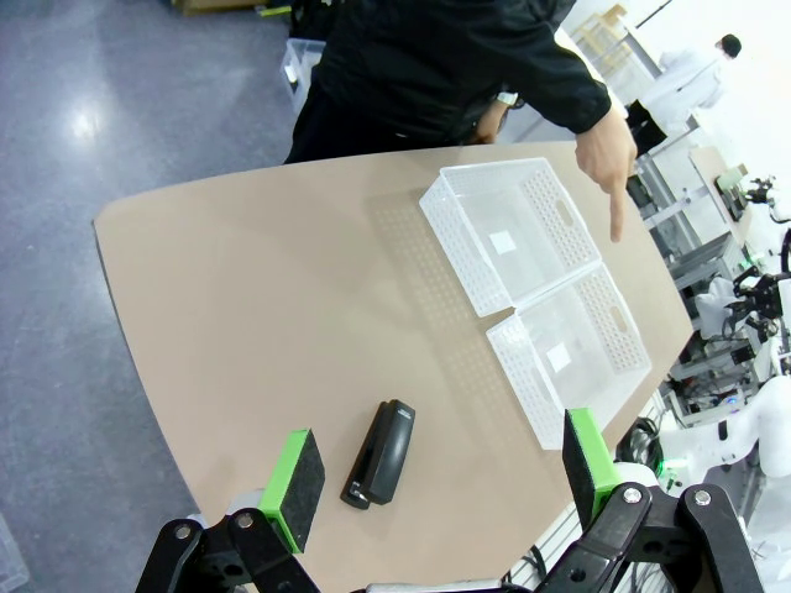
the stapler span (meters) = 0.123
